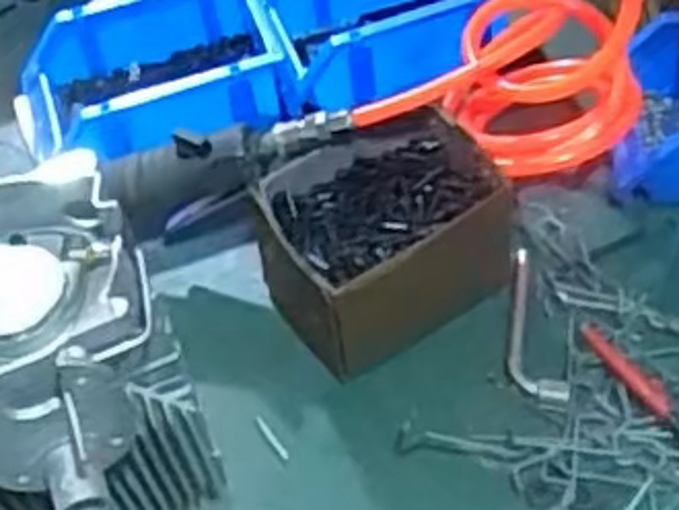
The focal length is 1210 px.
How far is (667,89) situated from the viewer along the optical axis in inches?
33.50

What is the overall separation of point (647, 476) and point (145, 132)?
1.322 ft

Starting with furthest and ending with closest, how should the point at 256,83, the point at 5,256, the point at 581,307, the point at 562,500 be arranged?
the point at 256,83 → the point at 581,307 → the point at 562,500 → the point at 5,256

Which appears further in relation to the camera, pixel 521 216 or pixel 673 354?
pixel 521 216

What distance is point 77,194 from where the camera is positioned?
59.8cm

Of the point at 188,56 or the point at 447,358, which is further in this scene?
the point at 188,56

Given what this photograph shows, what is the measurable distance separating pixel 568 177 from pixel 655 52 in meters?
0.107

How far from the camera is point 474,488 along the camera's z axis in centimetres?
70.0

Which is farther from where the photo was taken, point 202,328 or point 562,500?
point 202,328

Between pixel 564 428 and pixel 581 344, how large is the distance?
0.058m

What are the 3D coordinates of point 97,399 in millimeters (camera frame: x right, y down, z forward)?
(-105, 63, 535)

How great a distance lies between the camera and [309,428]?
73.5 centimetres

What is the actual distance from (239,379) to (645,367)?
0.248 meters

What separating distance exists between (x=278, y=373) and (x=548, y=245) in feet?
0.646

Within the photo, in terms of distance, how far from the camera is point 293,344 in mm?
770

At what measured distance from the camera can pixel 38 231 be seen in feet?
2.000

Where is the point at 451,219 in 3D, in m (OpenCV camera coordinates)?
(0.067, -0.021, 0.717)

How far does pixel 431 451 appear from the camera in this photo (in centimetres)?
71.6

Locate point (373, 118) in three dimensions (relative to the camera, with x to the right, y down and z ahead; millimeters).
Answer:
(21, -83, 731)

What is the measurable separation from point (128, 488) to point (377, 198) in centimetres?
23.4

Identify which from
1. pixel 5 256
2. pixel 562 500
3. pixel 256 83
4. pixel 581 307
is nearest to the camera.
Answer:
pixel 5 256

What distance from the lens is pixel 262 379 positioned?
0.763m

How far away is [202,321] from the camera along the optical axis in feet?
2.622
